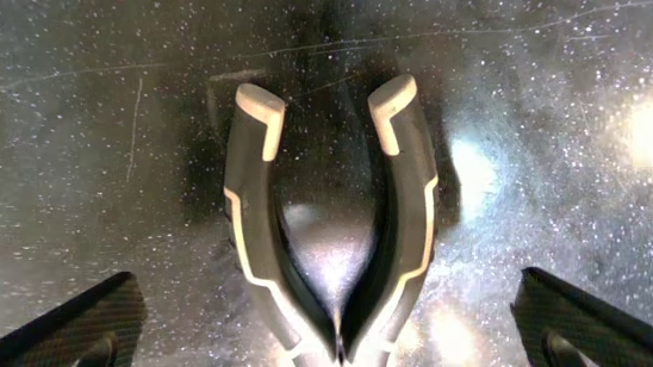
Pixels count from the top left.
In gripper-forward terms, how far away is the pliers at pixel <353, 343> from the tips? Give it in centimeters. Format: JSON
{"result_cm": 0.8}
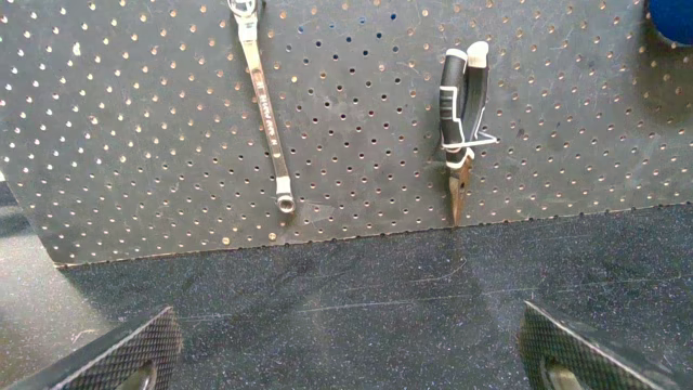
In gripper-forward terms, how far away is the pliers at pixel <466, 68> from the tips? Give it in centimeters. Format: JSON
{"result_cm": 23.9}
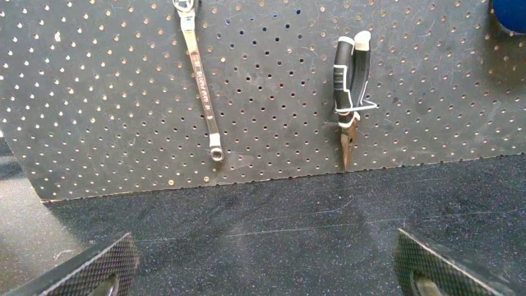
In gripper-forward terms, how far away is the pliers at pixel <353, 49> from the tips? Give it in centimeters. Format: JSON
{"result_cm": 23.8}
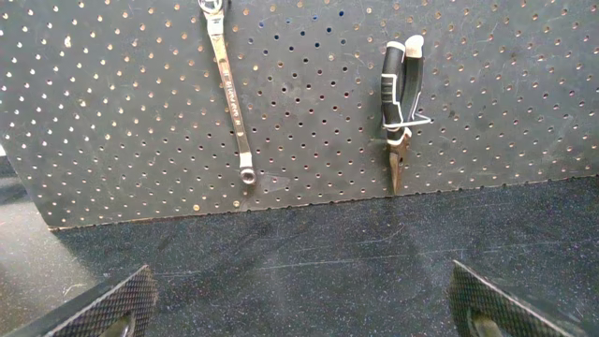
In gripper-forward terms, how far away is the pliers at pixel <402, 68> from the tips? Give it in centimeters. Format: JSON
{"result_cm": 23.8}
